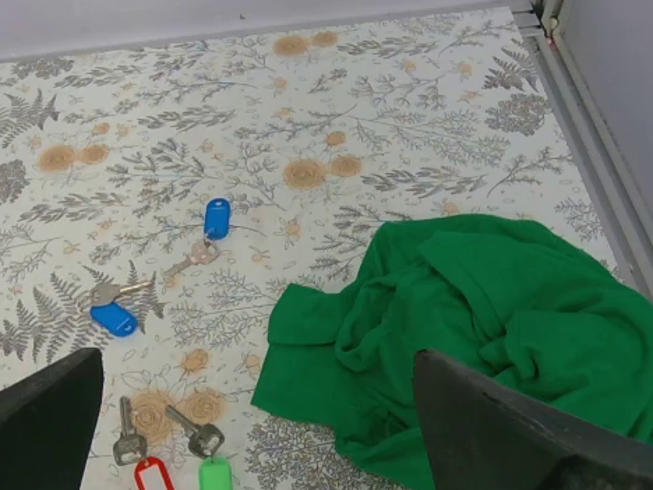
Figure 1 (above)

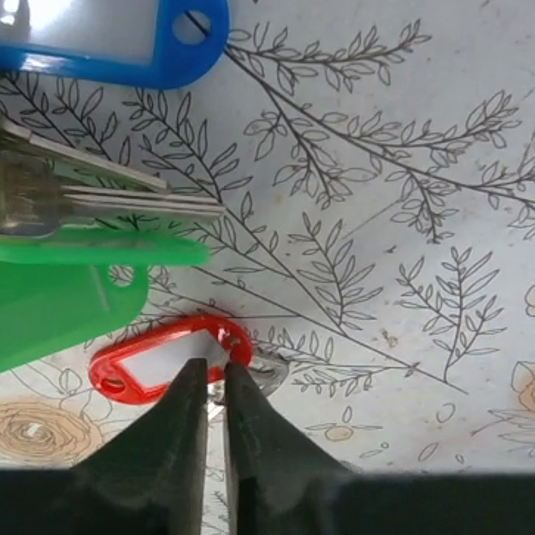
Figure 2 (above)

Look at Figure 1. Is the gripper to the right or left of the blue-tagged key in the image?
right

